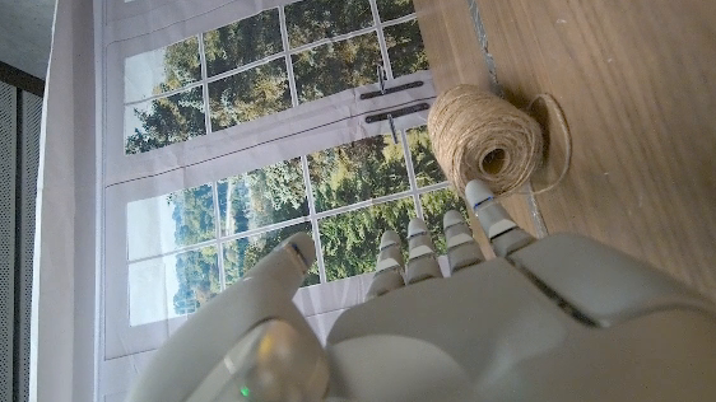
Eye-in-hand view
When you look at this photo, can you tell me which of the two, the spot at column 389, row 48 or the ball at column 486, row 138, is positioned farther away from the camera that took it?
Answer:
spot at column 389, row 48
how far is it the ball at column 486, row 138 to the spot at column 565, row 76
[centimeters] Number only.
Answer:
5.3
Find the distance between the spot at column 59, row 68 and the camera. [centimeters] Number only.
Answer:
72.6
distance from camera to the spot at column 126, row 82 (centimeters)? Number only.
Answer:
69.6
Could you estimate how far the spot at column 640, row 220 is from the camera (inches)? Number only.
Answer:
5.3
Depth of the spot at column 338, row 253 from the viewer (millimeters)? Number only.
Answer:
531
